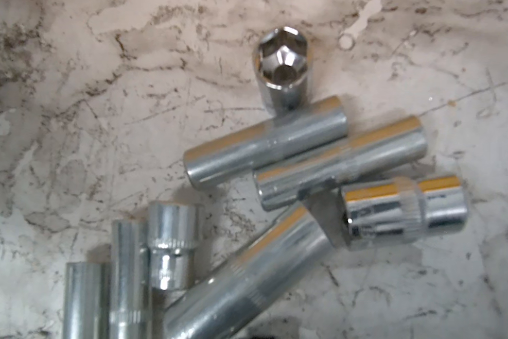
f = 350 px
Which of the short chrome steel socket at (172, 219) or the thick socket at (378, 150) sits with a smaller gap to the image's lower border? The short chrome steel socket
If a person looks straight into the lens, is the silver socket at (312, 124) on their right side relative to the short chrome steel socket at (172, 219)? No
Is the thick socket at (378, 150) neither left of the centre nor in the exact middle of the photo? Yes
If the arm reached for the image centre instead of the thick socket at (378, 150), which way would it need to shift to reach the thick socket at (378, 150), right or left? Right
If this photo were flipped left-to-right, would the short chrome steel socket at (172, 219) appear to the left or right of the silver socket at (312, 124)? Right
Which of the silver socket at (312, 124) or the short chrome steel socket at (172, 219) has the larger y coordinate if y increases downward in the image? The short chrome steel socket
